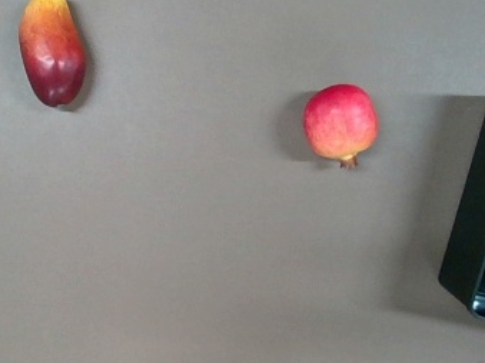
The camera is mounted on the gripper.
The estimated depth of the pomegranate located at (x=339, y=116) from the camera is 557mm.
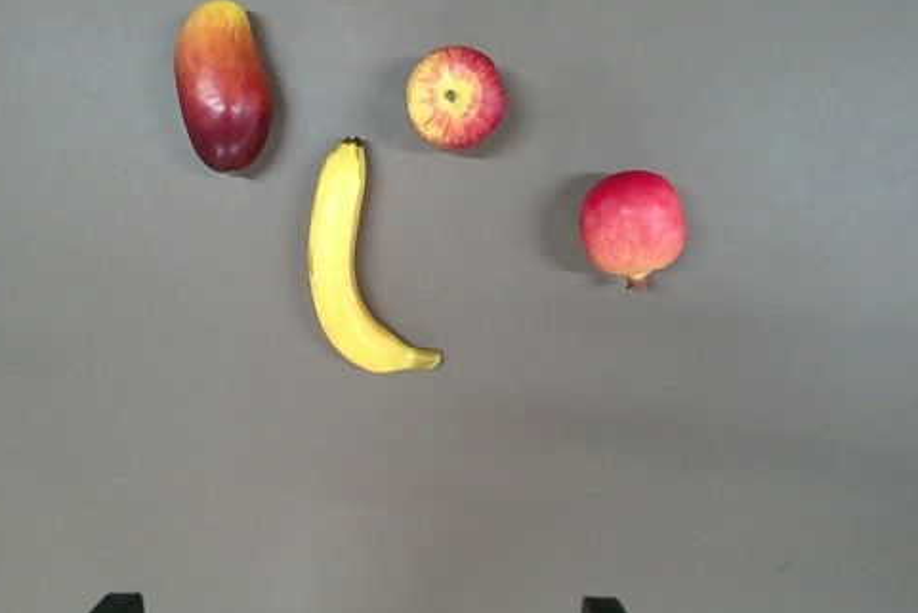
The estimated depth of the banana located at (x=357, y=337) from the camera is 584mm.
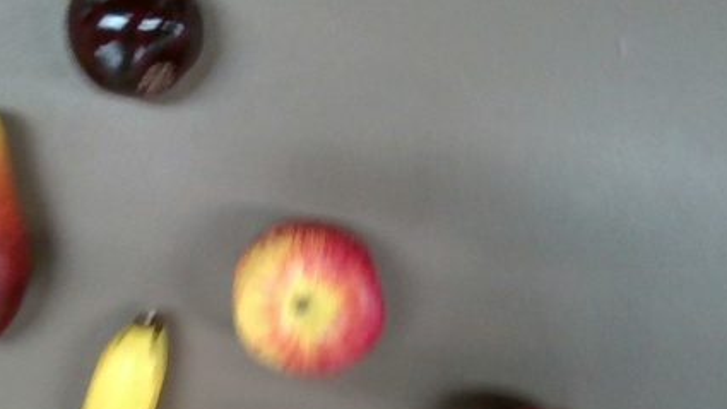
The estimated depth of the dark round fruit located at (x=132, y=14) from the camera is 277mm.
